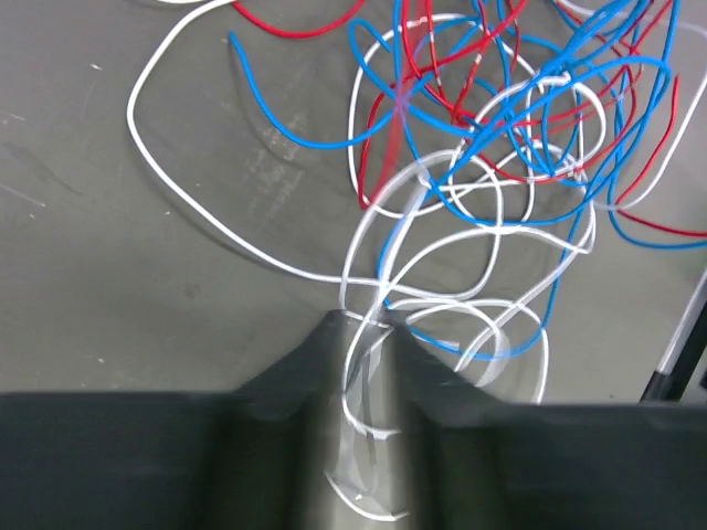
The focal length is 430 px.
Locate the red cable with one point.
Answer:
(294, 34)

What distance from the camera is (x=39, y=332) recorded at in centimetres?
14.5

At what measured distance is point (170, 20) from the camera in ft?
0.48

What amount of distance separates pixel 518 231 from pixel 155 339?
6.38 inches

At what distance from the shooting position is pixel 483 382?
0.21m

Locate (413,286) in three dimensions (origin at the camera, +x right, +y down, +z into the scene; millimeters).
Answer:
(24, 9, 188)

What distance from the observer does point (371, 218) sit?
0.18m

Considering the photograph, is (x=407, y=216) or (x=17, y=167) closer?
(x=17, y=167)

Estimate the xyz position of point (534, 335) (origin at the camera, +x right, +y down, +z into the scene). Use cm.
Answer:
(8.6, 3.4, 21.2)

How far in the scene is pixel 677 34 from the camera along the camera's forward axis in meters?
0.22

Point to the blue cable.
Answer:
(298, 138)

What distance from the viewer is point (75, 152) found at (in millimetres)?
143

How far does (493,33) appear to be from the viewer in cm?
15.8

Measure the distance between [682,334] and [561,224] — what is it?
0.11 metres

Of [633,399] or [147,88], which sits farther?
[633,399]

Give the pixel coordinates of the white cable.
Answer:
(201, 209)

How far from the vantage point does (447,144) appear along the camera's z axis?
186 mm

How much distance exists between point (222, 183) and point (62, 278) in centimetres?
6.3

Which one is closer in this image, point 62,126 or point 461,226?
point 62,126

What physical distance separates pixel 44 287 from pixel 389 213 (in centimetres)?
12.7
